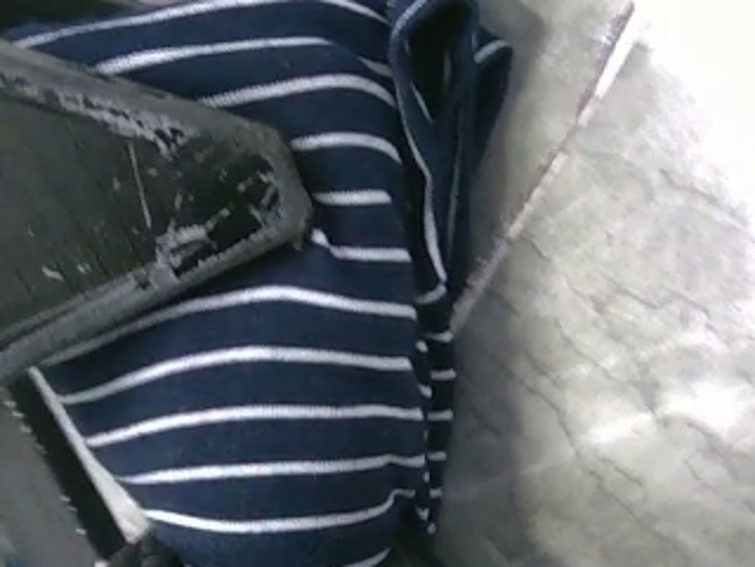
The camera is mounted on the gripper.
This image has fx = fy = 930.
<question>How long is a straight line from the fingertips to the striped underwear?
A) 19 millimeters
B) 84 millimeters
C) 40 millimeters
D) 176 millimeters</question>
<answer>C)</answer>
